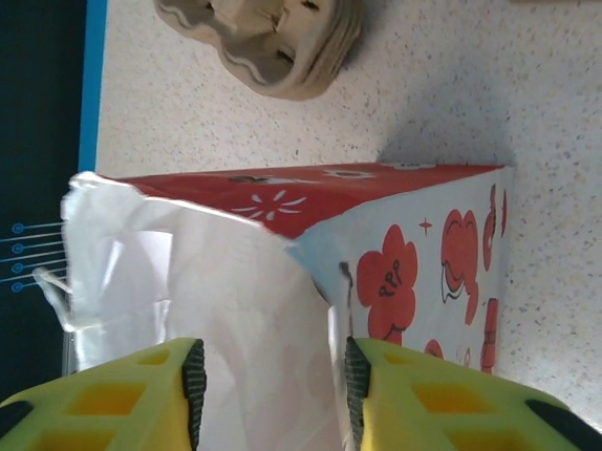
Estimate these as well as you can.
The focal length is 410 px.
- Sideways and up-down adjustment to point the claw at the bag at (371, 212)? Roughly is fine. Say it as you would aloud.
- right: twenty-eight millimetres; up: eighteen millimetres
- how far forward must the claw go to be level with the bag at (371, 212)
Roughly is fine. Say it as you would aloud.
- thirty-eight millimetres
